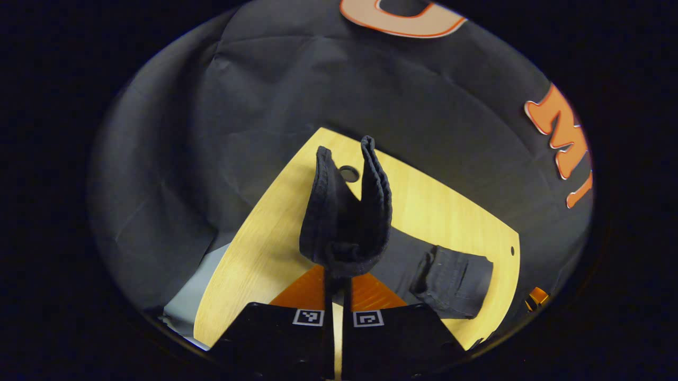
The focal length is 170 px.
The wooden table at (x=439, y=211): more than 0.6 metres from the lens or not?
no

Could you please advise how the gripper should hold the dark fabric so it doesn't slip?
Pinch it firmly between both fingers.

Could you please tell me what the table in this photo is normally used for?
It is normally used as a flat surface for placing or working on things.

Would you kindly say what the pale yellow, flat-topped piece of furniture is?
A wooden table.

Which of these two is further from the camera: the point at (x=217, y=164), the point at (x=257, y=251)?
The point at (x=217, y=164), by depth.

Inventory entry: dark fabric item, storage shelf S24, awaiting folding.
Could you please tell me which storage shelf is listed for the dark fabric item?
The dark fabric item is listed under storage shelf S24.

